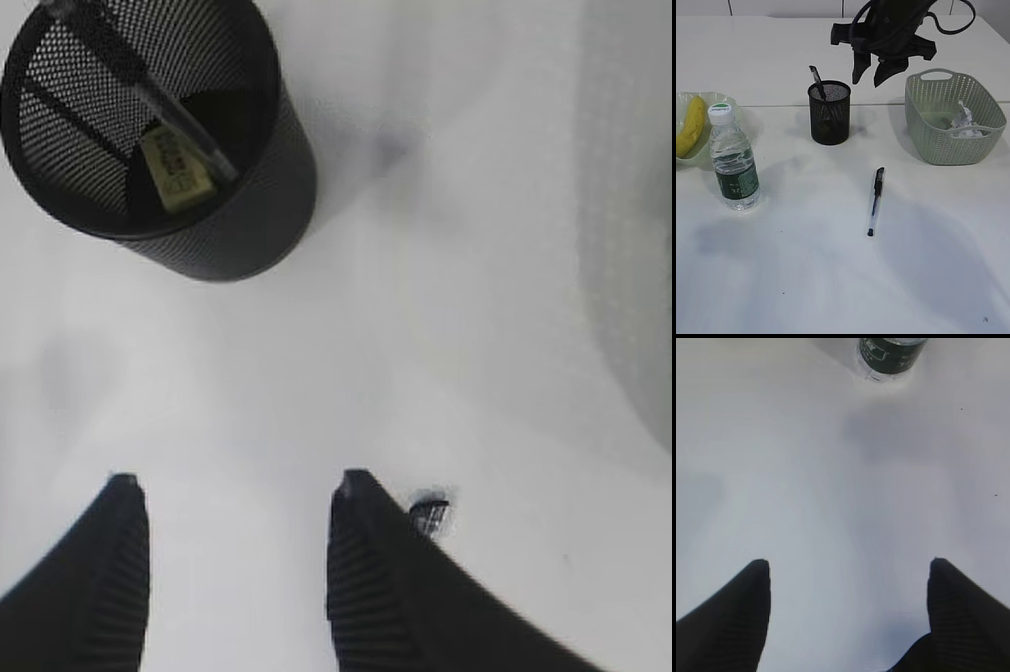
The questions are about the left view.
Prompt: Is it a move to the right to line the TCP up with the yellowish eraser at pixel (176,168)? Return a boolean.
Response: False

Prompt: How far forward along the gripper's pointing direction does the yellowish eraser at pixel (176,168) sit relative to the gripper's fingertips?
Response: 20.0 cm

